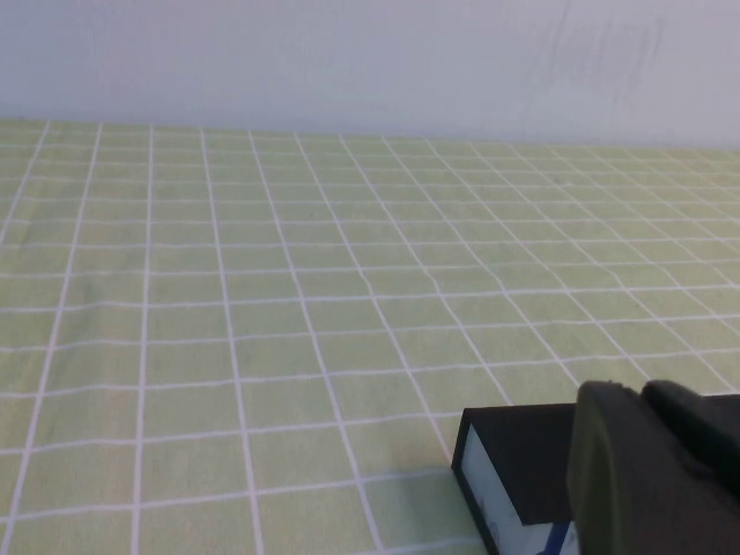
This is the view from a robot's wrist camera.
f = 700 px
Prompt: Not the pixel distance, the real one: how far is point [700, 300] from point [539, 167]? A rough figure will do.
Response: 264 millimeters.

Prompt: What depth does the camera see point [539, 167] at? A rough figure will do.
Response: 724 millimeters.

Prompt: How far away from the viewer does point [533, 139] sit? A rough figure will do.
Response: 801 millimeters.

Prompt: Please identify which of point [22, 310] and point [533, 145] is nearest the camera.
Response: Point [22, 310].

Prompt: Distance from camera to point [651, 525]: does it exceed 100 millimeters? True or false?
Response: False.

